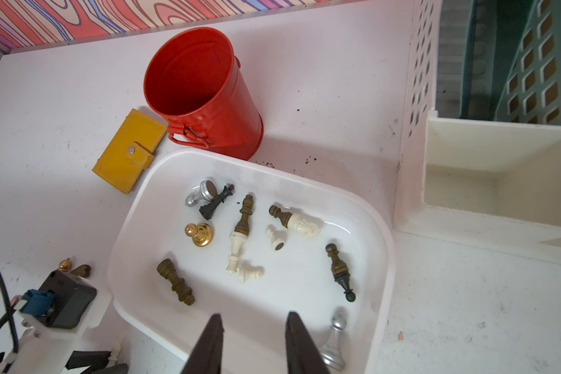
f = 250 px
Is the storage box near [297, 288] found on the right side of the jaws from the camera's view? yes
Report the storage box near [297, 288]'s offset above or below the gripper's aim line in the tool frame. down 12.0 cm
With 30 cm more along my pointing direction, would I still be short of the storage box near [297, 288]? no
